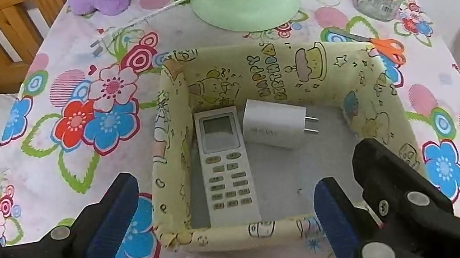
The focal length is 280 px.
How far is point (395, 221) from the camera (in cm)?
6.1
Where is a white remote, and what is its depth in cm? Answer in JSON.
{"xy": [232, 202], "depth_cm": 22.9}
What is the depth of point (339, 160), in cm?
26.7
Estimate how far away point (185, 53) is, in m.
0.23
